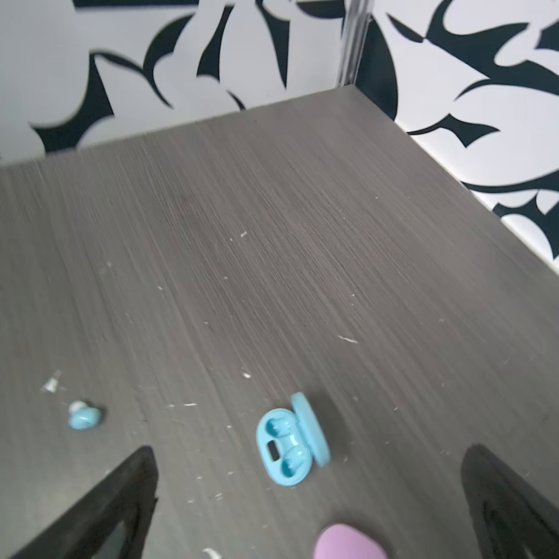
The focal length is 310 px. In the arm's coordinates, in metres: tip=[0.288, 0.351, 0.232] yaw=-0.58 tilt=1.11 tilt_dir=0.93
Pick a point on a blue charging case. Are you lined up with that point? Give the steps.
Blue charging case: at (291, 439)
Going straight down, the gripper lands at: (290, 506)
Gap right in the picture ≈ -0.002 m
Gap up in the picture ≈ 0.045 m
Picture right, in the arm's axes = (cos(yaw), sin(yaw)) = (cos(-0.58), sin(-0.58)) = (0.836, -0.548)
Picture up, in the arm's axes = (-sin(yaw), cos(yaw)) = (0.548, 0.836)
Move = gap right · picture right + gap up · picture up = -0.002 · (0.836, -0.548) + 0.045 · (0.548, 0.836) = (0.023, 0.039) m
New position = tip + move = (0.288, 0.351) + (0.023, 0.039) = (0.311, 0.390) m
Length of the move = √(0.023² + 0.039²) = 0.045 m
Lined up (within 0.02 m)? 0.045 ≥ 0.02, so no
